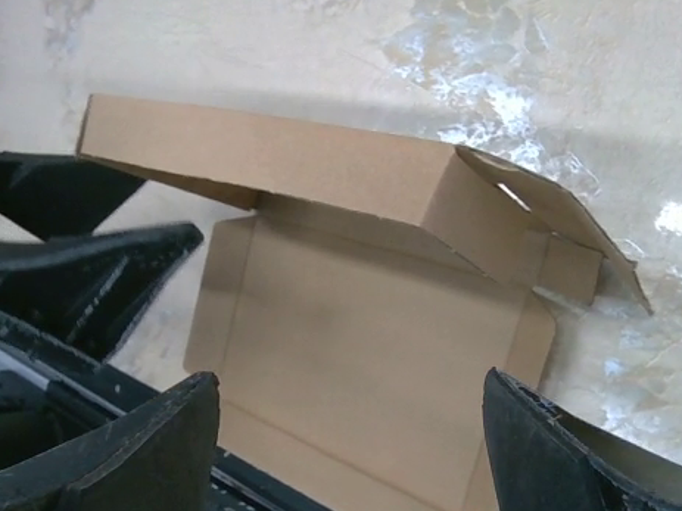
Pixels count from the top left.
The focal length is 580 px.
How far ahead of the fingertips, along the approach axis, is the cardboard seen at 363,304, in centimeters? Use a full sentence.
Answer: The approach depth from the fingertips to the cardboard seen at 363,304 is about 14.6 cm.
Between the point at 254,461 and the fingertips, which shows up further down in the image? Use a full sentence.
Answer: The point at 254,461 is further down in the image.
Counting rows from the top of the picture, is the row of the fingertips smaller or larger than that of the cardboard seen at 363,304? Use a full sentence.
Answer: The row number is larger for the fingertips.
